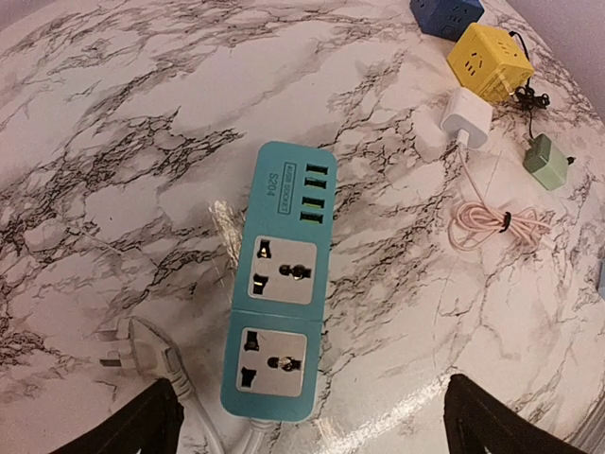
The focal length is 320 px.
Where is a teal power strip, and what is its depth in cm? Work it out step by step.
Position in the image: (274, 340)
Endpoints: (236, 277), (325, 287)
Size in the image = sqrt((325 - 236)^2 + (287 - 277)^2) = 90 px
Physical size ≈ 4.8 cm
Depth = focal length * physical size / size in the image = 320 * 4.8 / 90 = 17.1 cm
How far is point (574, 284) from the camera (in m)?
0.241
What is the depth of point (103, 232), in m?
0.185
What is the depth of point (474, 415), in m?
0.071
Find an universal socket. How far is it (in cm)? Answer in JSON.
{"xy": [271, 369], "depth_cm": 15.3}
